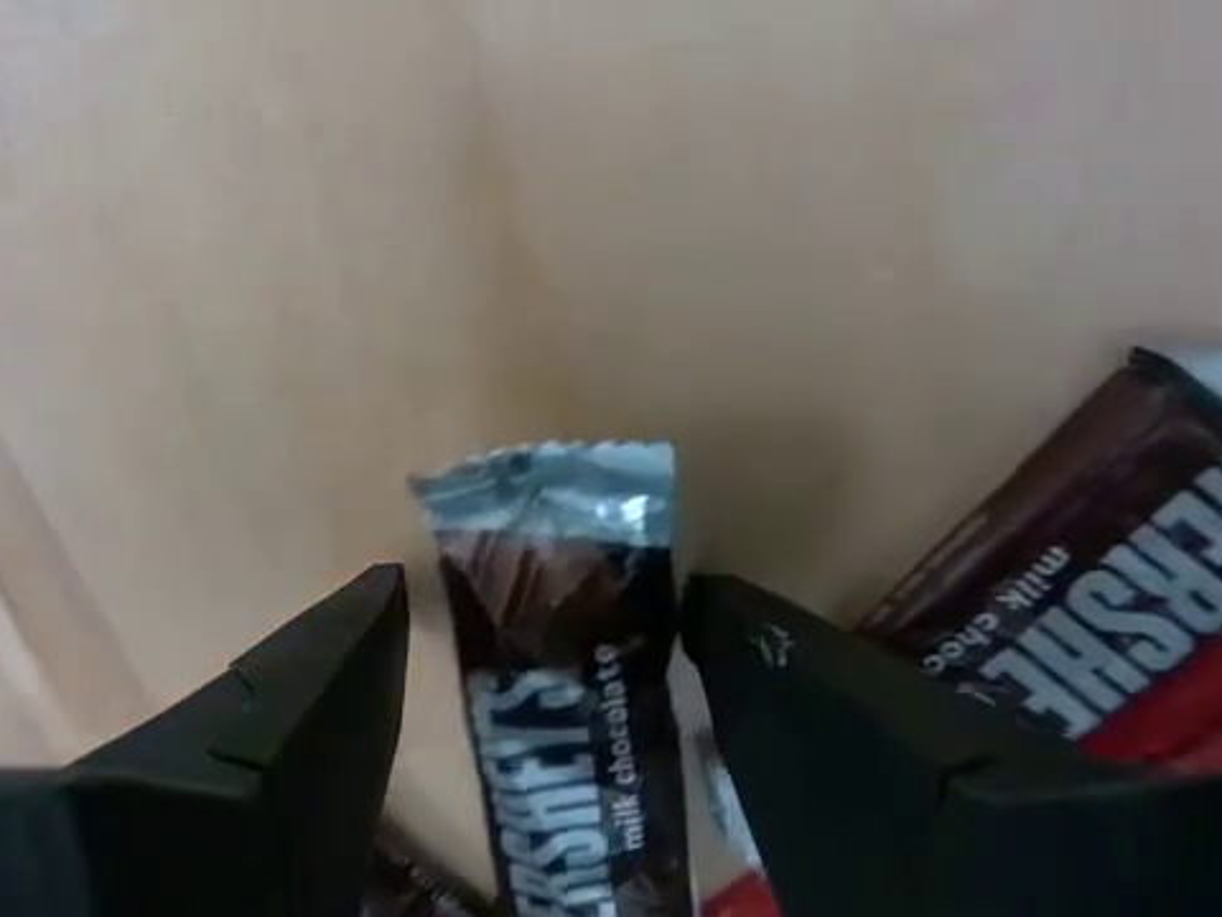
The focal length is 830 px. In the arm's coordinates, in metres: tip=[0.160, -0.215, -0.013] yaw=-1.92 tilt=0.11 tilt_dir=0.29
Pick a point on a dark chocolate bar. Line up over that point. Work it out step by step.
Dark chocolate bar: pixel (561, 666)
Where the gripper would land: (567, 609)
Error right in the image ≈ -0.002 m
Error up in the image ≈ -0.002 m
Image right, in the arm's axes = (cos(yaw), sin(yaw)) = (cos(-1.92), sin(-1.92)) = (-0.342, -0.940)
Image up, in the arm's axes = (-sin(yaw), cos(yaw)) = (0.940, -0.342)
Move = error right * image right + error up * image up = -0.002 * (-0.342, -0.940) + (-0.002) * (0.940, -0.342) = (-0.001, 0.003) m
Target = tip + move = (0.160, -0.215) + (-0.001, 0.003) = (0.159, -0.212) m
Distance to move = sqrt((-0.001)^2 + 0.003^2) = 0.003 m
Already lined up (within 0.02 m)? 0.003 < 0.02, so yes
